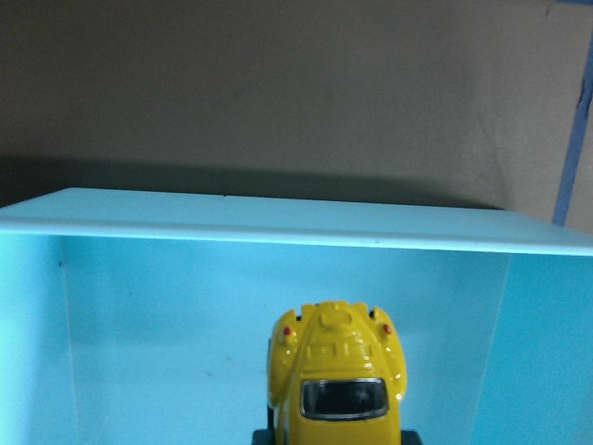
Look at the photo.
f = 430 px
How far apart are the spot at pixel <78, 32> and the spot at pixel <238, 385> in real space, point to point? Tell me briefly.

approx 24.3 cm

is the camera less than 10 cm away from the spot at pixel <532, 91>

No.

Depth of the spot at pixel <393, 32> from the viewer? Tell me briefly.

The spot at pixel <393, 32> sits about 25.4 cm away.

